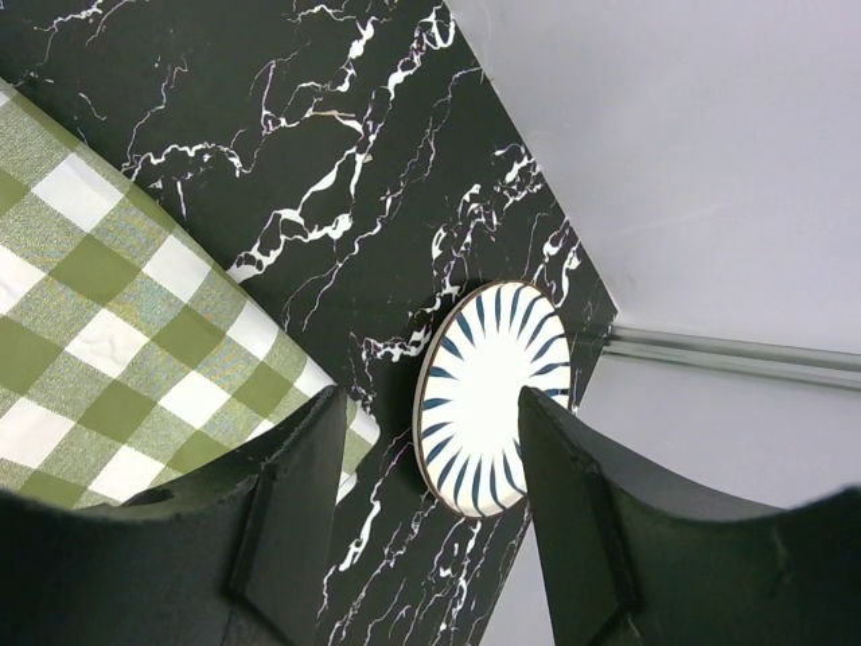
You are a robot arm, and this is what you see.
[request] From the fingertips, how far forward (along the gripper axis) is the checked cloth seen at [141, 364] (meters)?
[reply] Approx. 0.066 meters.
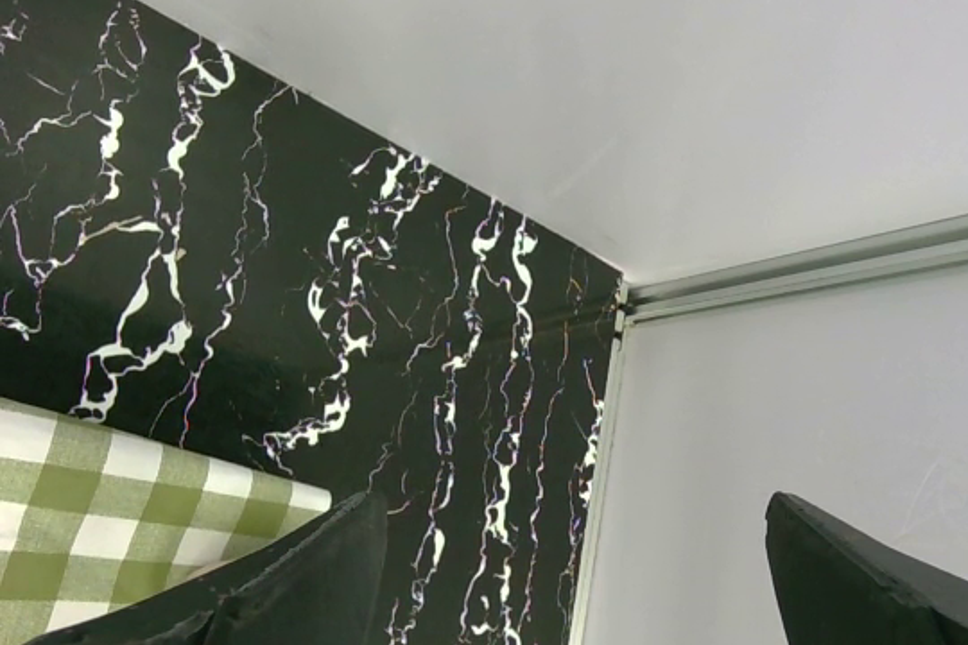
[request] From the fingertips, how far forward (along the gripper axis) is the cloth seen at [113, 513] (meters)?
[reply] Approx. 0.118 meters.
